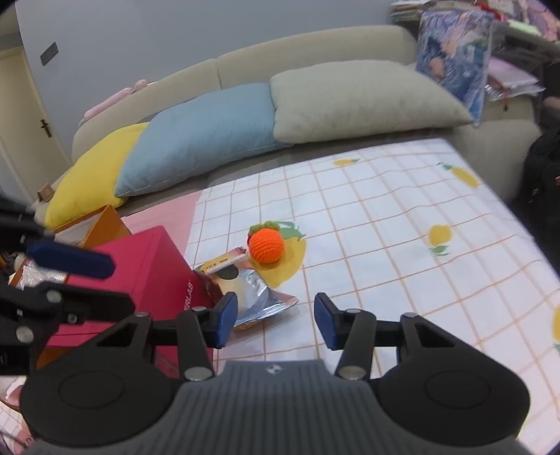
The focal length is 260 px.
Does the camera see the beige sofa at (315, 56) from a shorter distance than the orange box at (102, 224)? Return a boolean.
false
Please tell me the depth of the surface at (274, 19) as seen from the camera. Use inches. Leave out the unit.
38.0
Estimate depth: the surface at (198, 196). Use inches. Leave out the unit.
19.3
